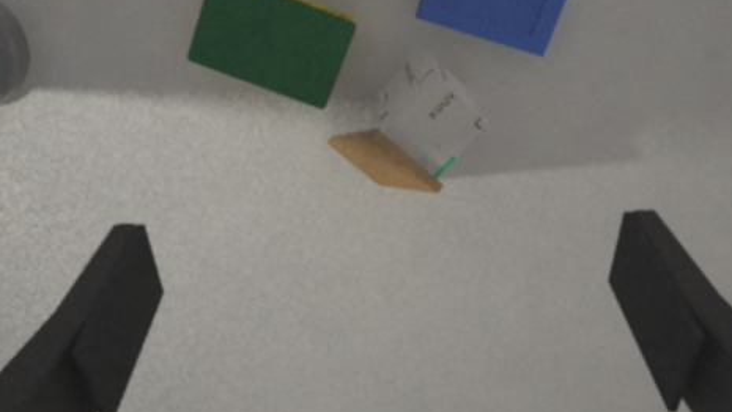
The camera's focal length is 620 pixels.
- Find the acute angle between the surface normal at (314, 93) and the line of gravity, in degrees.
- 0°
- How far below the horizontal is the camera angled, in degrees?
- 64°
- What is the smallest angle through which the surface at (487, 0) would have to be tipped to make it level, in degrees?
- 0°
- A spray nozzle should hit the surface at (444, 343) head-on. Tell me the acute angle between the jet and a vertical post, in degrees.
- 0°
